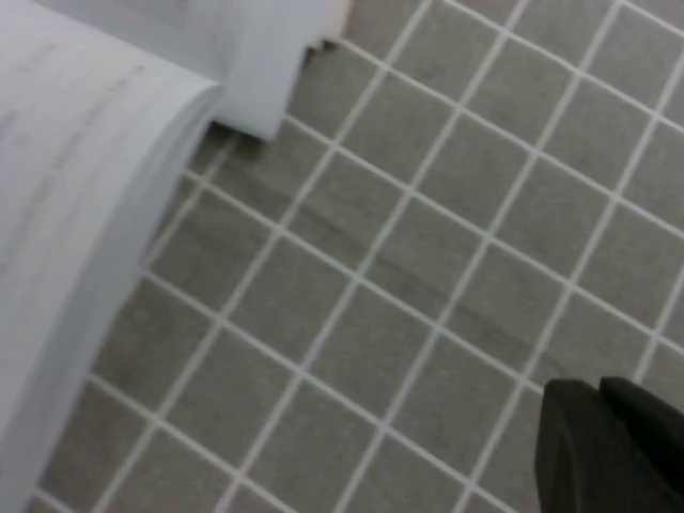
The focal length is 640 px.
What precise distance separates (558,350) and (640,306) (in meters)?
0.045

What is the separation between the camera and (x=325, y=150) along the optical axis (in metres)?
0.323

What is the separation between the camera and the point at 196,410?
0.929 feet

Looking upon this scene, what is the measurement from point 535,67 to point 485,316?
139 millimetres

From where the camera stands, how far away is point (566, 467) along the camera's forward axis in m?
0.096

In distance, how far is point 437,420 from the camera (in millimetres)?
284

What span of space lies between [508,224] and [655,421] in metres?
0.228

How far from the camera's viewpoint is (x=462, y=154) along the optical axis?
0.325m

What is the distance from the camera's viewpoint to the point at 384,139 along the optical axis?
0.326 metres

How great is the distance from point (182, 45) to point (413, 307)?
0.546ft

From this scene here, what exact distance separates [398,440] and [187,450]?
0.297ft

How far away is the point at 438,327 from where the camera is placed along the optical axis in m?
0.297

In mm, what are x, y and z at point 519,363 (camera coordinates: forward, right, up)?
(293, 82, -45)

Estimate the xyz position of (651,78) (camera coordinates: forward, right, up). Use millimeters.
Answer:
(341, 164, 97)

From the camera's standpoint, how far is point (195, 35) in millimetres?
312

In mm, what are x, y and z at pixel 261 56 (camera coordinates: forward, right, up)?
(315, -37, 101)

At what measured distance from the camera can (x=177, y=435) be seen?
0.919ft

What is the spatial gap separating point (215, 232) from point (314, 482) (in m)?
0.123
